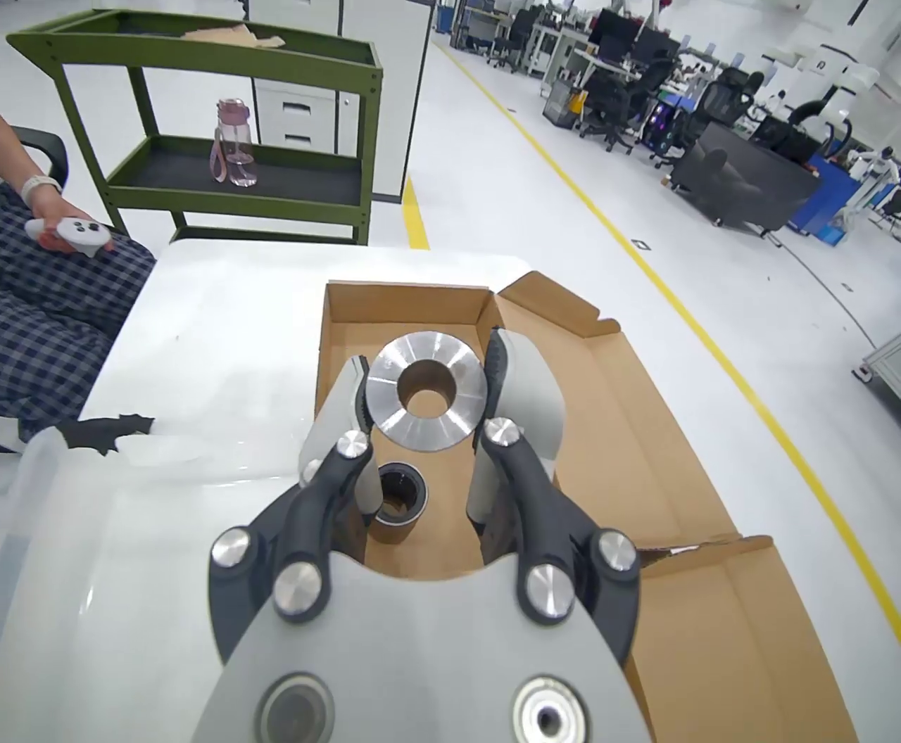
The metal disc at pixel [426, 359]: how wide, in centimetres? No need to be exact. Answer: I'd put it at 4 centimetres.
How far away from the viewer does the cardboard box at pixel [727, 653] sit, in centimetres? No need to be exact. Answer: It's roughly 27 centimetres from the lens.
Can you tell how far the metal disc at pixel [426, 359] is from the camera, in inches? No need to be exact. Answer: The metal disc at pixel [426, 359] sits about 5 inches away.
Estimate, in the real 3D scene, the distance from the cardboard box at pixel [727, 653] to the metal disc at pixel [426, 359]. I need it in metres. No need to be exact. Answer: Roughly 0.41 metres in a straight line.
